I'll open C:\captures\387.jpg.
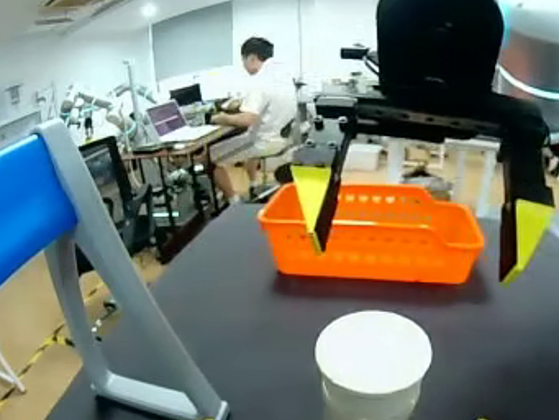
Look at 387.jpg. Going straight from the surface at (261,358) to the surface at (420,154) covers 3977 mm.
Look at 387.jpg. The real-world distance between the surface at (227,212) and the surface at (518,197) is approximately 631 mm.
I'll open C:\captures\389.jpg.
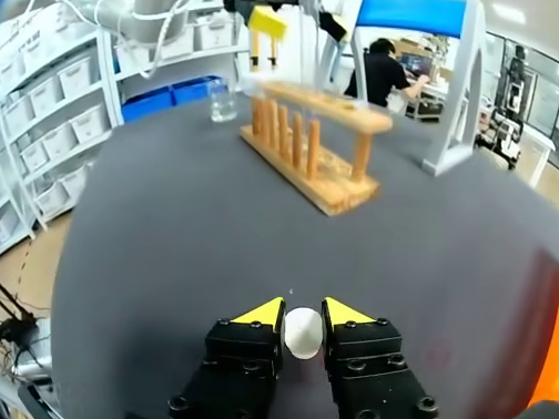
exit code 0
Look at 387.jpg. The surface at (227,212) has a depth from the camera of 731 mm.
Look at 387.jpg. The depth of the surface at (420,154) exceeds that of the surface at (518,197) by 3719 mm.
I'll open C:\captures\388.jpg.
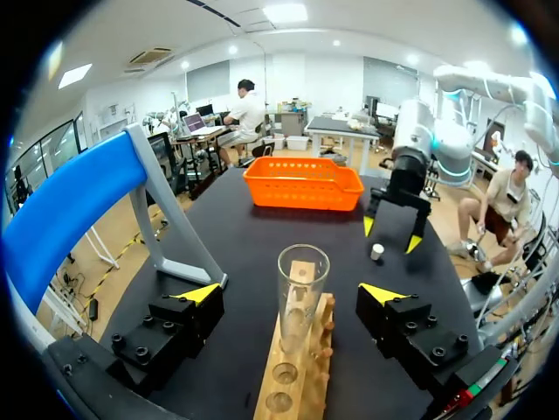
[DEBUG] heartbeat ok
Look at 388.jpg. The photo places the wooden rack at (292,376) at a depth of 117 mm.
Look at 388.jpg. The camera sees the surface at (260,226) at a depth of 415 mm.
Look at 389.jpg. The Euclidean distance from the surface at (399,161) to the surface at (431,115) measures 3565 mm.
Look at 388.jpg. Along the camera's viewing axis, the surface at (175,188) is 1206 mm out.
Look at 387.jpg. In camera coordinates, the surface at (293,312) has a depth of 403 mm.
